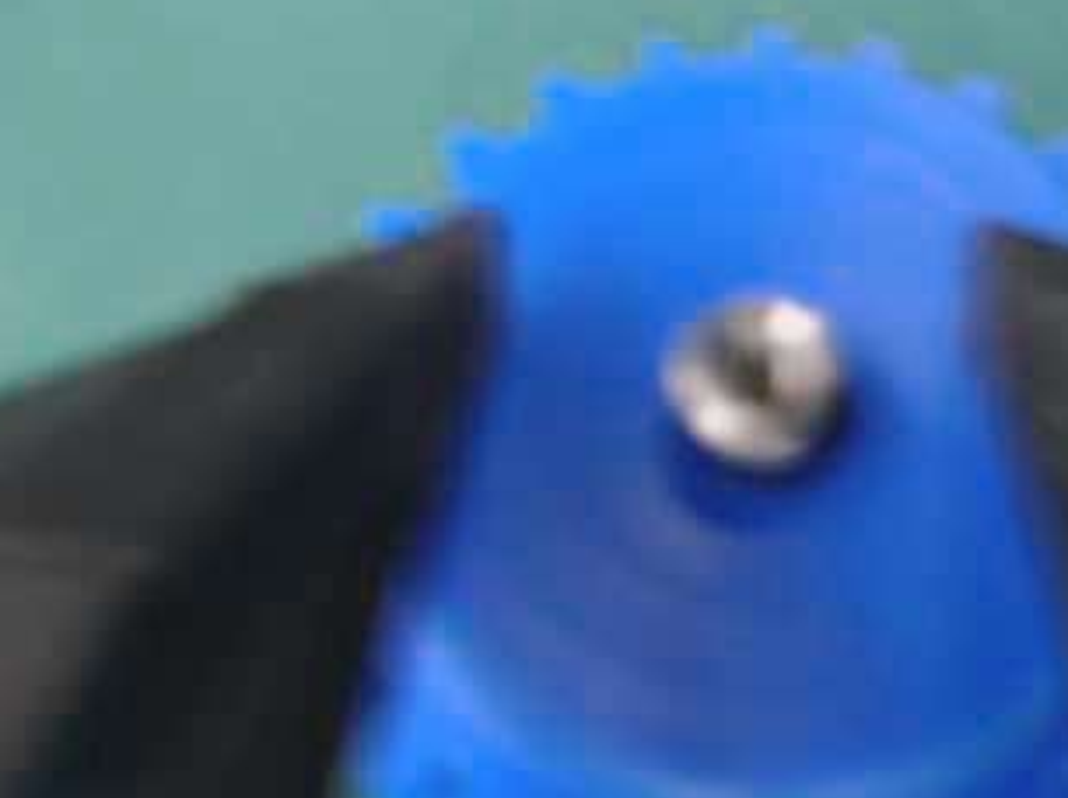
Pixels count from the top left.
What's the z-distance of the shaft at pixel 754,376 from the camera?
16.4 cm

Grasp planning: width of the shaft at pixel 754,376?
1.3 cm

